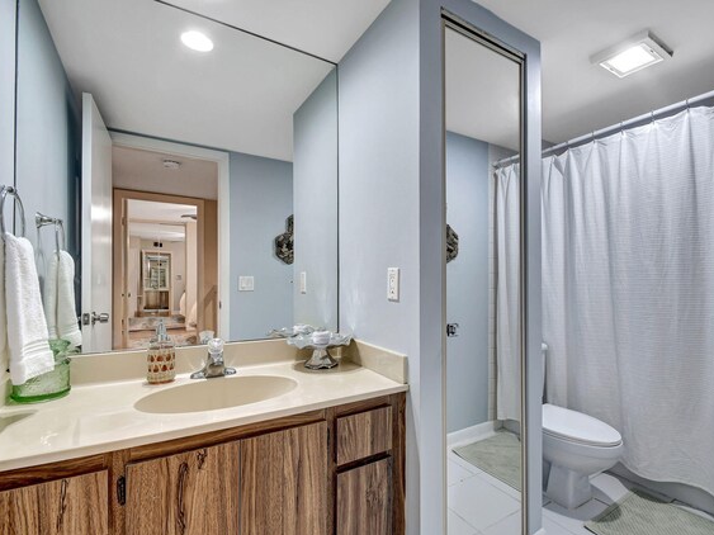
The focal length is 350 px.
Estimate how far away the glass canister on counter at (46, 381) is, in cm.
107.1
